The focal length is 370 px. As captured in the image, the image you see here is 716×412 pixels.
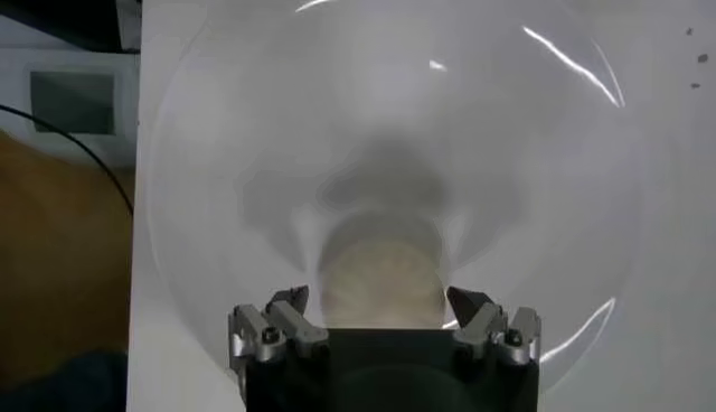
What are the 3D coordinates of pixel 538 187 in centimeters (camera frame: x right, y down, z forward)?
(12.6, -1.4, 26.0)

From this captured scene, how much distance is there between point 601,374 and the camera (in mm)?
264

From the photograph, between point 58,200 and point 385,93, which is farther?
point 58,200

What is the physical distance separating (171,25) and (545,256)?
314 mm

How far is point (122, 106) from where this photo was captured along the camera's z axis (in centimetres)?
75.7

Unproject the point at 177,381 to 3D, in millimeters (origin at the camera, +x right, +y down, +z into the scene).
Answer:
(-129, 120, 253)

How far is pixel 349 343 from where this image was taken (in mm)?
153

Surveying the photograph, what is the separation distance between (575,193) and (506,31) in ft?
0.402

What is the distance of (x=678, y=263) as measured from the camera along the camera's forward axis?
267 mm

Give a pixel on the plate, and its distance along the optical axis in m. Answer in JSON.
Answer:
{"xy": [225, 168], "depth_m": 0.248}

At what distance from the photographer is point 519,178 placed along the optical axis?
260 millimetres

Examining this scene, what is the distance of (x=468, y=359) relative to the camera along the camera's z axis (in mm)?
144

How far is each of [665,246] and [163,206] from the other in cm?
35.3

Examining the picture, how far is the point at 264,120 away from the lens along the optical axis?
0.821 ft

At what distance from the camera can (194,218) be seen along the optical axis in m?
0.243

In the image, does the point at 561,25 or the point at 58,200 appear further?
the point at 58,200

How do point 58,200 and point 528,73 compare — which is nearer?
point 528,73

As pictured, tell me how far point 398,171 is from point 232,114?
0.393ft
